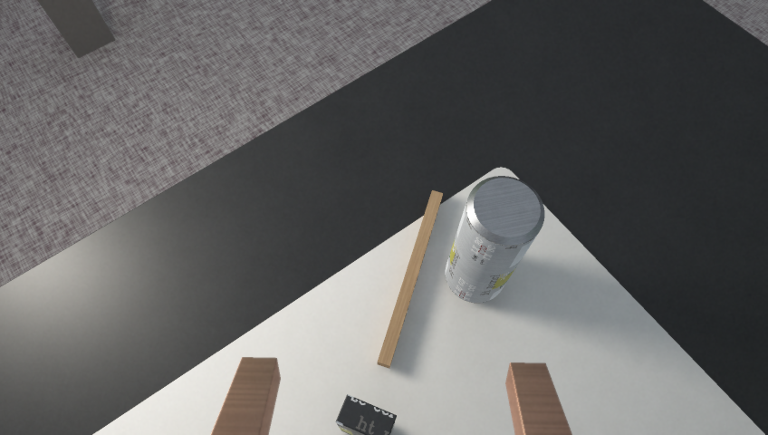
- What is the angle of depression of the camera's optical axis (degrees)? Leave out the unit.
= 64
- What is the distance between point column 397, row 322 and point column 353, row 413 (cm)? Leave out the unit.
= 10.5
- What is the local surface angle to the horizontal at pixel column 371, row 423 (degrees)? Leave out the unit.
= 0
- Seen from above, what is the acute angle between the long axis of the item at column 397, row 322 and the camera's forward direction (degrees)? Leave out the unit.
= 16
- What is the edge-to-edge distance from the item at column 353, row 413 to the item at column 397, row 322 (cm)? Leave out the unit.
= 3.9
